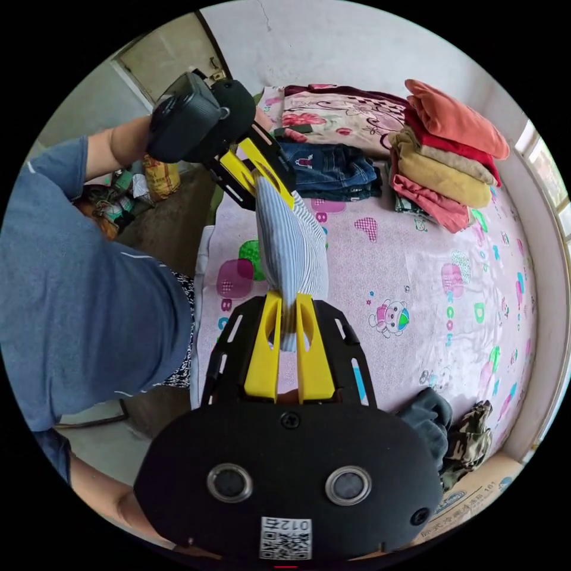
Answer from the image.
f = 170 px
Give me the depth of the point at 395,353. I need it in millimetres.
467
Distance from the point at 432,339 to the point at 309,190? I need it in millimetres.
714
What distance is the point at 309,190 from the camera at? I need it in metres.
0.551
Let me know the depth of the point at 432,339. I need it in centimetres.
45.9
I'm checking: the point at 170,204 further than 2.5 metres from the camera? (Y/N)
N
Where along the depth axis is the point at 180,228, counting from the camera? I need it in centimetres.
150.7
